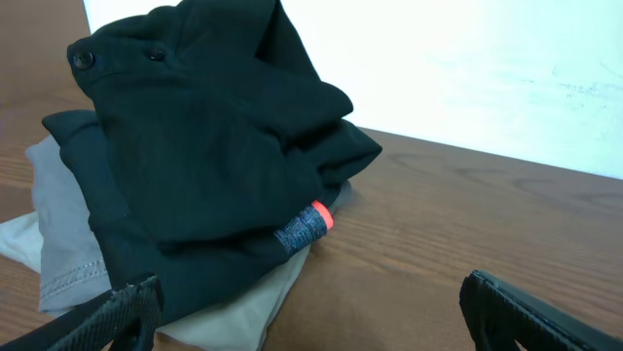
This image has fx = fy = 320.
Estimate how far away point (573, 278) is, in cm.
34.4
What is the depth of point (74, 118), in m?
0.216
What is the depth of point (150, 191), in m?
0.175
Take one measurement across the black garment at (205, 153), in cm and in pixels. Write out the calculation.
Real size ≈ 18.9 cm
Edges: (120, 22), (278, 264)
Size in pixels = √((278 − 120)² + (264 − 22)²) = 289 px
